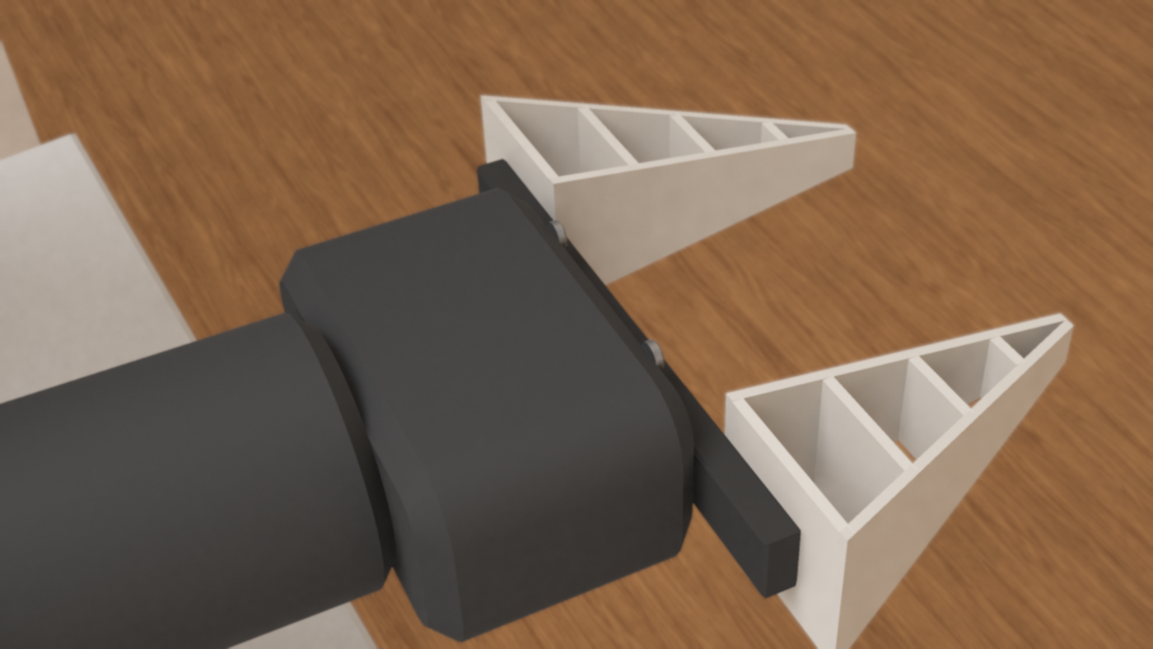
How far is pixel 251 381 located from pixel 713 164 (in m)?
0.101

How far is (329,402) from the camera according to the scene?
0.732 feet

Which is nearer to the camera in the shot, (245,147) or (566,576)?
(566,576)

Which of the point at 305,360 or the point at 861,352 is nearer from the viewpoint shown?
the point at 305,360

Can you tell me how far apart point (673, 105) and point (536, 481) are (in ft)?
5.732

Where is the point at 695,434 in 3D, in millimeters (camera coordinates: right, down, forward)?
(18, 16, 235)

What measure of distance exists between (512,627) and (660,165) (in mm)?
1198

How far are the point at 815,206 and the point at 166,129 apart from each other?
2.623 feet

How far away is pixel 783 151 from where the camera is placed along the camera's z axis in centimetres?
29.1

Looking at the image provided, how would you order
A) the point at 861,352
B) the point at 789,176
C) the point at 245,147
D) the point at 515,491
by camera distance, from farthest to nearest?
the point at 245,147
the point at 861,352
the point at 789,176
the point at 515,491

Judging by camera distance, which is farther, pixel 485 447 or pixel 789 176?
pixel 789 176

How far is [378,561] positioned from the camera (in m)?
0.229

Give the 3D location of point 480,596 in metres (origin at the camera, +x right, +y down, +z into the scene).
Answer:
(-0.014, 0.039, 0.224)

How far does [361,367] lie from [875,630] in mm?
1253

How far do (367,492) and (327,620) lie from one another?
170 mm

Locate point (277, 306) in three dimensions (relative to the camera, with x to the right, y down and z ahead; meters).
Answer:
(-0.328, -0.019, 1.728)

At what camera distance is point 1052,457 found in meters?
1.543

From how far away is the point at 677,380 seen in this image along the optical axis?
24.4 centimetres

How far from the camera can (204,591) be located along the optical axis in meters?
0.218

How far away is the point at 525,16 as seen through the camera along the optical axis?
2073mm

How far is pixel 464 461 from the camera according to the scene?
0.217m

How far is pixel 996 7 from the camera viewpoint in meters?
2.044

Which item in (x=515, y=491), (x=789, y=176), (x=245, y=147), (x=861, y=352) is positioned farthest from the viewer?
(x=245, y=147)
